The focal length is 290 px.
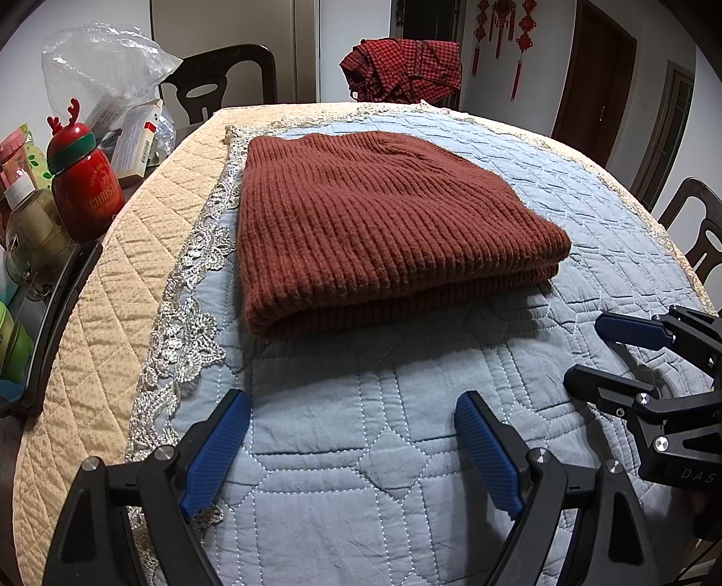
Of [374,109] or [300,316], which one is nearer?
[300,316]

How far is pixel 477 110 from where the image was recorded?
2545 millimetres

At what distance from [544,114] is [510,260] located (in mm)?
2639

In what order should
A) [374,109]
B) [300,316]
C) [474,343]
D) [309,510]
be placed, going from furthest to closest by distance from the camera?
[374,109] > [474,343] > [300,316] > [309,510]

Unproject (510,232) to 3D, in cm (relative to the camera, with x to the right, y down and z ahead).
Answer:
(7.5, -3.1, 13.2)

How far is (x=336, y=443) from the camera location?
3.96 inches

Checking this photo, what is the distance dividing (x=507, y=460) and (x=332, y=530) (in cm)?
6.4

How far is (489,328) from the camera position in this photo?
14.2 cm

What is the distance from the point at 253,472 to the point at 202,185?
274mm

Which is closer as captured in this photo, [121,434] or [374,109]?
[121,434]

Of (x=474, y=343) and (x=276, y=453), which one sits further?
(x=474, y=343)

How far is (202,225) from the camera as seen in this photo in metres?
0.19

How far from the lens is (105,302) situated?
14.7 centimetres

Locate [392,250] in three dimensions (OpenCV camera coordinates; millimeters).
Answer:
(13, -17, 117)

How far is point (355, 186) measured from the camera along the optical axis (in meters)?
0.16

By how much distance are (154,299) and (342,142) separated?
196 millimetres

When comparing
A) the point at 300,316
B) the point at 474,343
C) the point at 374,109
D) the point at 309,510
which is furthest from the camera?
the point at 374,109

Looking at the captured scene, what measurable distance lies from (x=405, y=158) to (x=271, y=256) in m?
0.13

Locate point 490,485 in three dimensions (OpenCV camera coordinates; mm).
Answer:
(42, 60, 71)

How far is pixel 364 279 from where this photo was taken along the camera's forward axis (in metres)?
0.11

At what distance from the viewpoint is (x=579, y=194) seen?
0.31 meters

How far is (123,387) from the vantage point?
111mm

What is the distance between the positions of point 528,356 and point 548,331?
0.03 m
